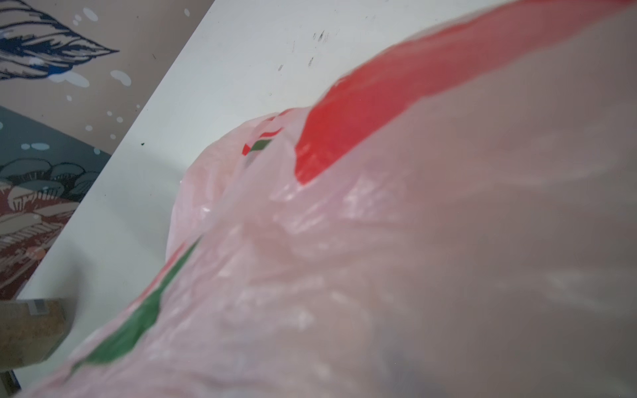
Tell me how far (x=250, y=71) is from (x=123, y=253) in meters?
0.26

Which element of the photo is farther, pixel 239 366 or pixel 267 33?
pixel 267 33

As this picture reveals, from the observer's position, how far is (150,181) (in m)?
0.29

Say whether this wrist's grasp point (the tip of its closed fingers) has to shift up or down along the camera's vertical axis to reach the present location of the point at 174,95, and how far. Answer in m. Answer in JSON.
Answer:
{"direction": "up", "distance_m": 0.189}

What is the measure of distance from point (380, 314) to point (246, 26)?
1.299 ft

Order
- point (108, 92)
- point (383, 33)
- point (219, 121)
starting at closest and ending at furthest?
1. point (383, 33)
2. point (219, 121)
3. point (108, 92)

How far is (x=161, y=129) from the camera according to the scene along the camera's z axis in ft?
1.02

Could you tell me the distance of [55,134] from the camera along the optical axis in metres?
0.32

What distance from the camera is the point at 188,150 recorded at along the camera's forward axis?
28.2cm

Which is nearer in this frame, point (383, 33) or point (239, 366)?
point (239, 366)

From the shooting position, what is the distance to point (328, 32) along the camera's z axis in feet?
0.90

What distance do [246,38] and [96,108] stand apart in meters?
0.26

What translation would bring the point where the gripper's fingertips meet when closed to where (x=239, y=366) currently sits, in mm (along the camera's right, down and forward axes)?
(-23, 0, -25)

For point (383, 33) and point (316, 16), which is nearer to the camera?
point (383, 33)

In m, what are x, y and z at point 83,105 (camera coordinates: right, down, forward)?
(-0.354, -0.127, 0.337)

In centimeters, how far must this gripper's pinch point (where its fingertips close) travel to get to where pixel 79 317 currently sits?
31.9

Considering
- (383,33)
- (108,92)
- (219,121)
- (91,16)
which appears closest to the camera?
(383,33)

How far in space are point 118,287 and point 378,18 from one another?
410 millimetres

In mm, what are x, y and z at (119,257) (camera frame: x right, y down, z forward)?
(-232, 67, 261)

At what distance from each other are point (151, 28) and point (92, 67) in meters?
0.11

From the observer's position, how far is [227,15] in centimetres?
35.3

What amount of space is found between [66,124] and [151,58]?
0.16 m

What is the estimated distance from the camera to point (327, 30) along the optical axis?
0.28 m

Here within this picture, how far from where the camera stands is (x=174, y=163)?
283mm

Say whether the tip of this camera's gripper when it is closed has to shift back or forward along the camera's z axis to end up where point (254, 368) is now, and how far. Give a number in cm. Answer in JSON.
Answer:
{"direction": "back", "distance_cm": 3.7}

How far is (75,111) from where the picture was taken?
1.087 feet

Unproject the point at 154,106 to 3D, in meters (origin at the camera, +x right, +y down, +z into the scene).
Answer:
(-0.244, -0.125, 0.333)
